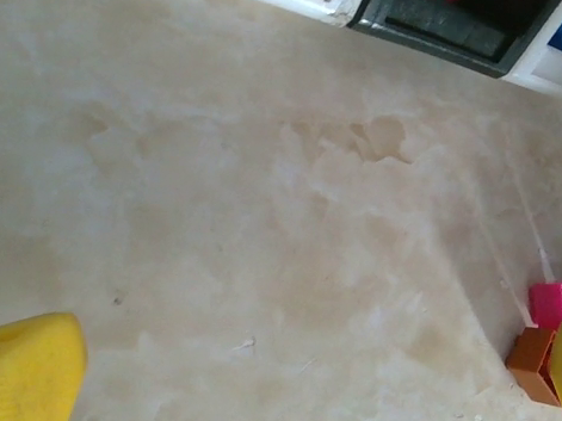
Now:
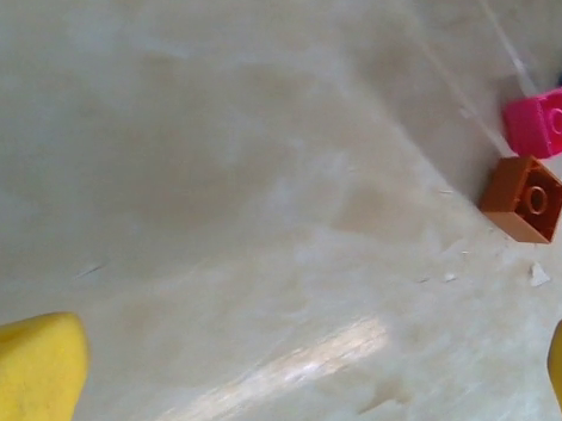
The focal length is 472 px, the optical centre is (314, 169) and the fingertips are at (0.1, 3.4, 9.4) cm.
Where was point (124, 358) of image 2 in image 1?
out of view
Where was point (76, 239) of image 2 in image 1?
[244, 318]
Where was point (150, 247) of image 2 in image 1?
[287, 337]
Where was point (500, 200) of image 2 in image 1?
[525, 361]
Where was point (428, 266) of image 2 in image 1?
[464, 405]
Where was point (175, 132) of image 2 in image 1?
[319, 254]
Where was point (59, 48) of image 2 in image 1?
[264, 176]
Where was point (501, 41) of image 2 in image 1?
[533, 233]
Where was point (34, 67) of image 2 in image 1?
[246, 186]
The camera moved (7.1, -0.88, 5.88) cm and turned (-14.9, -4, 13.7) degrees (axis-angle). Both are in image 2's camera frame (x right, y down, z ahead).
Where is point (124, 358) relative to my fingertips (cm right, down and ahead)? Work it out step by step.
Same point in image 1: out of view, so can't triangulate
Depth by eye ~ 15.6 cm
Right of the camera = (x - centre x) * depth / focal length = (124 - 314) * 15.6 / 472 = -6.3 cm
Down from the camera = (y - centre y) * depth / focal length = (358 - 169) * 15.6 / 472 = 6.2 cm
Offset = (right, down, depth) - fingertips = (-6.3, 6.2, 15.6) - (0.1, 3.4, 9.4) = (-6.4, 2.8, 6.2) cm
Is that point where the fingertips would close? no
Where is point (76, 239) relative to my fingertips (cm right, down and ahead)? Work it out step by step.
Same point in image 1: (244, 318)
Lens distortion: small
Without the rotation = (244, 318) rotated by (14.9, 4, -13.7) degrees = (301, 199)
Disparity in x = 301 - 76 = 225 px
Pixels from centre = 301 - 314 = -13 px
Depth = (focal length * move right - pixels from centre * move ahead) / disparity = (472 * 7.1 - (-13) * 5.88) / 225 = (3351.2 - (-76.44)) / 225 = 3427.64 / 225 = 15.2 cm
Right of the camera = (x - centre x) * depth / focal length = (76 - 314) * 15.2 / 472 = -7.7 cm
Down from the camera = (y - centre y) * depth / focal length = (239 - 169) * 15.2 / 472 = 2.3 cm
Offset = (right, down, depth) - fingertips = (-7.7, 2.3, 15.2) - (0.1, 3.4, 9.4) = (-7.8, -1.1, 5.8) cm
Is that point where the fingertips would close? no
